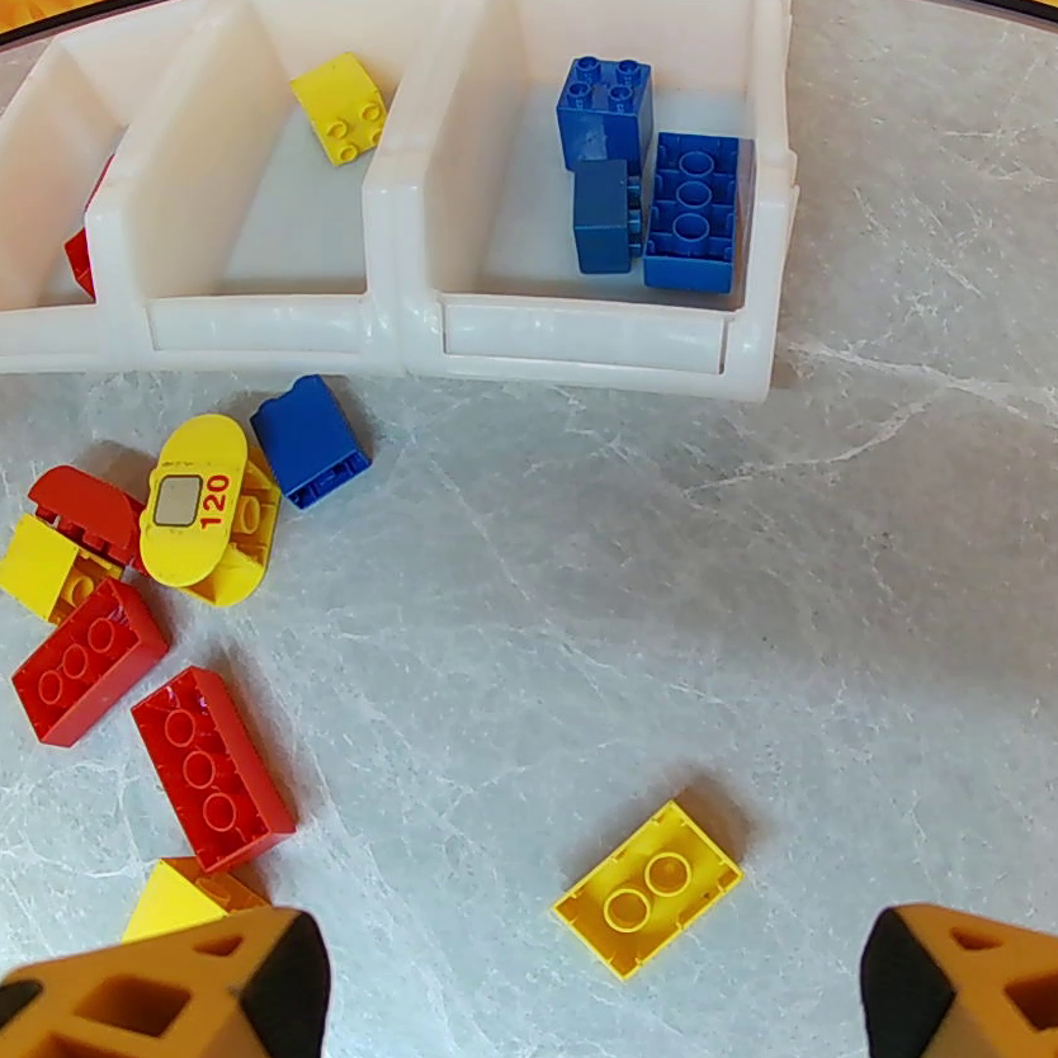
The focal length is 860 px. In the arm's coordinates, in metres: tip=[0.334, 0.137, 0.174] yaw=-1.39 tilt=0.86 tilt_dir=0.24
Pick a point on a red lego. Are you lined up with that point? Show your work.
Red lego: pixel (213, 774)
Going straight down, the gripper lands at: (622, 872)
Gap right in the picture ≈ -0.133 m
Gap up in the picture ≈ 0.025 m
Picture right, in the arm's axes = (cos(yaw), sin(yaw)) = (cos(-1.39), sin(-1.39)) = (0.180, -0.984)
Picture up, in the arm's axes = (-sin(yaw), cos(yaw)) = (0.984, 0.180)
Move = gap right × picture right + gap up × picture up = -0.133 × (0.180, -0.984) + 0.025 × (0.984, 0.180) = (0.001, 0.135) m
New position = tip + move = (0.334, 0.137) + (0.001, 0.135) = (0.335, 0.272) m
Length of the move = √(0.001² + 0.135²) = 0.135 m
Lined up (within 0.02 m)? 0.135 ≥ 0.02, so no
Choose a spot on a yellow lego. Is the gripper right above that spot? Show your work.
Yellow lego: pixel (670, 873)
Going straight down, the gripper lands at: (622, 872)
Gap right in the picture ≈ 0.014 m
Gap up in the picture ≈ -0.001 m
Picture right, in the arm's axes = (cos(yaw), sin(yaw)) = (cos(-1.39), sin(-1.39)) = (0.180, -0.984)
Picture up, in the arm's axes = (-sin(yaw), cos(yaw)) = (0.984, 0.180)
Move = gap right × picture right + gap up × picture up = 0.014 × (0.180, -0.984) + (-0.001) × (0.984, 0.180) = (0.002, -0.014) m
New position = tip + move = (0.334, 0.137) + (0.002, -0.014) = (0.336, 0.123) m
Length of the move = √(0.002² + (-0.014)²) = 0.014 m
Lined up (within 0.02 m)? 0.014 < 0.02, so yes
